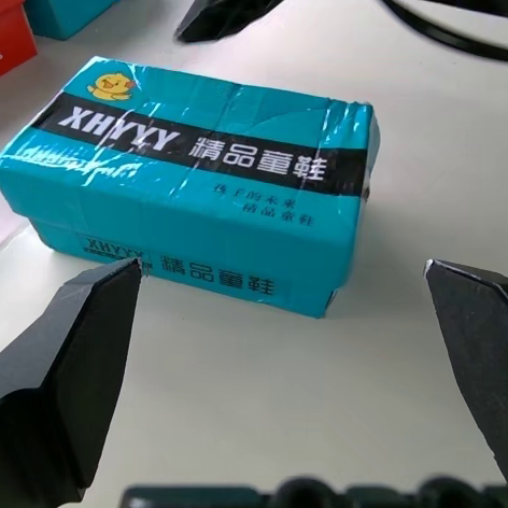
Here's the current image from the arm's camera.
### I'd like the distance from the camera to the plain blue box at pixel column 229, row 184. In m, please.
0.253 metres, roughly.

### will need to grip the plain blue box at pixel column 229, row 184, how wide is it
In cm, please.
14.9 centimetres

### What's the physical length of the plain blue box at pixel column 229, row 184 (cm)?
I'd put the plain blue box at pixel column 229, row 184 at 22.0 centimetres.

